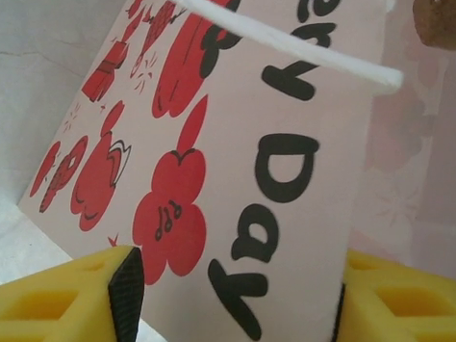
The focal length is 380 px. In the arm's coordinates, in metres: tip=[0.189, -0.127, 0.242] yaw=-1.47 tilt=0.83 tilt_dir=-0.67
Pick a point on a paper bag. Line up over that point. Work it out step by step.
Paper bag: pixel (207, 149)
Where the gripper would land: (225, 264)
Error right in the picture ≈ 0.005 m, ignoring height (the point only appears left of the landing spot because of the viewpoint)
Error up in the picture ≈ 0.029 m
Picture right, in the arm's axes = (cos(yaw), sin(yaw)) = (cos(-1.47), sin(-1.47)) = (0.101, -0.995)
Picture up, in the arm's axes = (-sin(yaw), cos(yaw)) = (0.995, 0.101)
Move = error right × picture right + error up × picture up = 0.005 × (0.101, -0.995) + 0.029 × (0.995, 0.101) = (0.029, -0.002) m
Goal = tip + move = (0.189, -0.127) + (0.029, -0.002) = (0.218, -0.129) m
Length of the move = √(0.029² + (-0.002)²) = 0.029 m
Lined up before the move (within 0.02 m)? 0.029 ≥ 0.02, so no
